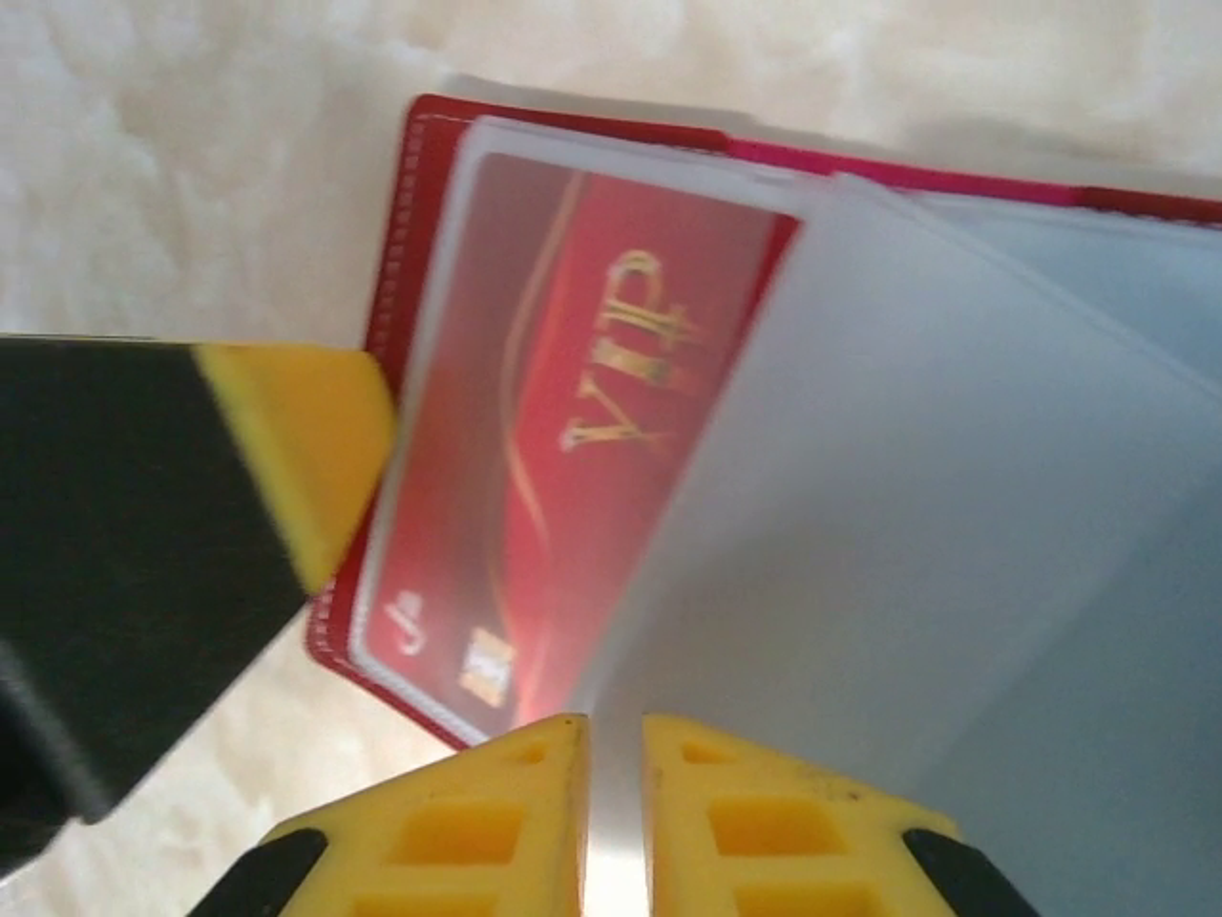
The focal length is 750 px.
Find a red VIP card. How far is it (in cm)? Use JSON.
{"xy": [592, 295], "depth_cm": 10.4}
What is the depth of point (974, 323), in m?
0.082
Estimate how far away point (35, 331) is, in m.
0.208
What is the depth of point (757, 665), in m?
0.095
